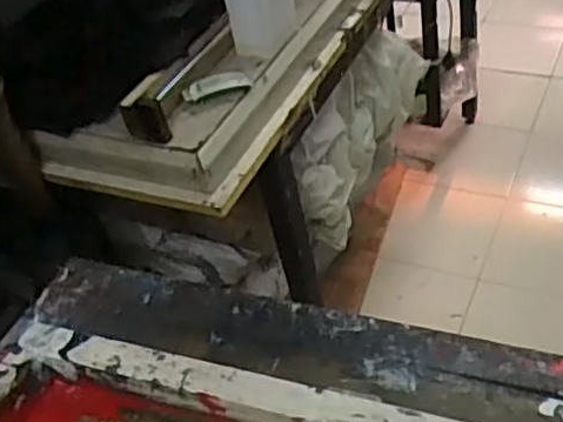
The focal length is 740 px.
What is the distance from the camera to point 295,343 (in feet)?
2.26

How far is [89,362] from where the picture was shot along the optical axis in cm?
66.0

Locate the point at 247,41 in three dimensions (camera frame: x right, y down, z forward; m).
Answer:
(-0.046, -0.241, 1.072)

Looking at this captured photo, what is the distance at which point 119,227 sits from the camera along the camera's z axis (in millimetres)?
1371

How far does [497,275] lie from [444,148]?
44.4 centimetres

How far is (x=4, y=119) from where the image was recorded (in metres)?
0.96

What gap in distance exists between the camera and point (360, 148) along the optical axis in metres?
1.36

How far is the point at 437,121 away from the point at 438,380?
1.26 metres

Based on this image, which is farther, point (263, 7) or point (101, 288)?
point (263, 7)

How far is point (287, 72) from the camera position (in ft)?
3.55

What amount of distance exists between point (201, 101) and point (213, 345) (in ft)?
1.30

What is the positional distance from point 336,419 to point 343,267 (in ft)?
3.82

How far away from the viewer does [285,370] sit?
0.67 metres

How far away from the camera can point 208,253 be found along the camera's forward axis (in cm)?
142.4

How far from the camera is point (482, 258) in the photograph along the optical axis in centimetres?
172.1

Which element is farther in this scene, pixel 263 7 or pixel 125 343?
pixel 263 7

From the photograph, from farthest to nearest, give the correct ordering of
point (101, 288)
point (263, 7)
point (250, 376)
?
1. point (263, 7)
2. point (101, 288)
3. point (250, 376)

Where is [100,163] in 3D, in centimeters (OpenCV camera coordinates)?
(-23.1, -6.1, 99.5)

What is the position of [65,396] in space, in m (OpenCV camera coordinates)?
(-0.189, 0.165, 0.677)

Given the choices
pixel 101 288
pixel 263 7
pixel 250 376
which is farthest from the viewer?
pixel 263 7

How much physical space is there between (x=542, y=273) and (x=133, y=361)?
1279 millimetres

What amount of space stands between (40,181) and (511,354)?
671 millimetres

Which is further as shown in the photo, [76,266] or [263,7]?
[263,7]
